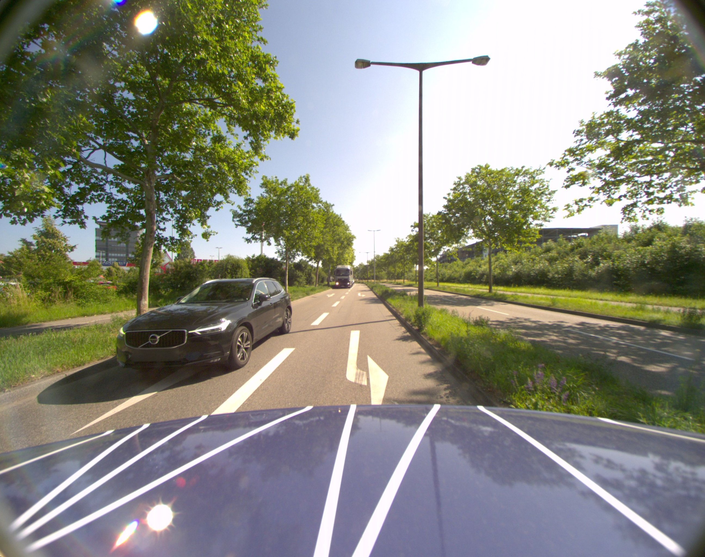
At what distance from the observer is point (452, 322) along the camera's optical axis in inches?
310

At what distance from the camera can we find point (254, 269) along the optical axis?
100 feet

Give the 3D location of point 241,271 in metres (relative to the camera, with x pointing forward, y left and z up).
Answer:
(25.83, 11.76, 1.05)

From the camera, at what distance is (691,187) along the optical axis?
978 cm

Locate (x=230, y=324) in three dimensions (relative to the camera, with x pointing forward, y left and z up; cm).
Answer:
(431, 215, -76)

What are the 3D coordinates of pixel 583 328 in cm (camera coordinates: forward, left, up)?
(848, -785, -160)

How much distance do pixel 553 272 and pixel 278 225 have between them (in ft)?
103

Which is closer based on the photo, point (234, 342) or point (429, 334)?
point (234, 342)

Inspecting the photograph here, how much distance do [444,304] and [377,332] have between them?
9.60 meters

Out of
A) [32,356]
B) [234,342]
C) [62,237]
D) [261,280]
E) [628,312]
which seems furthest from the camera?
[261,280]

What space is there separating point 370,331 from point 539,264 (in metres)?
36.4

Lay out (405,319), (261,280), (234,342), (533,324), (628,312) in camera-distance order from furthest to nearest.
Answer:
(261,280), (628,312), (533,324), (405,319), (234,342)

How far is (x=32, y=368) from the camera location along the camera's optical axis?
13.5 ft

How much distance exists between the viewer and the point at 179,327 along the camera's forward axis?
152 inches

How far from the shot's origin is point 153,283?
54.1 ft

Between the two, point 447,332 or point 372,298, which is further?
point 372,298

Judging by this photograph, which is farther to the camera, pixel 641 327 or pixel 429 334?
pixel 641 327

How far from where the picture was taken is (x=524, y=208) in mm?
20538

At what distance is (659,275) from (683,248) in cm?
236

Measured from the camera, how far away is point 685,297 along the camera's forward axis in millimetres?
16252

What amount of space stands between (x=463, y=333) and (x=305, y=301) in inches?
584

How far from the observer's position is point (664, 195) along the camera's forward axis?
9476 mm

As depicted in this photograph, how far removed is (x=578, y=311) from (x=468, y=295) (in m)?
11.0
